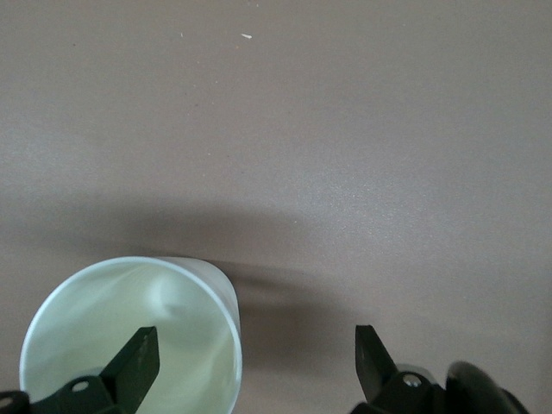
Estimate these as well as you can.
- Are the gripper and the cup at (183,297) aligned to within 1 inch?
- Nope.
- the depth at the cup? Answer in inches. A rough figure will do. Say it as you would aloud.
- Eight inches.
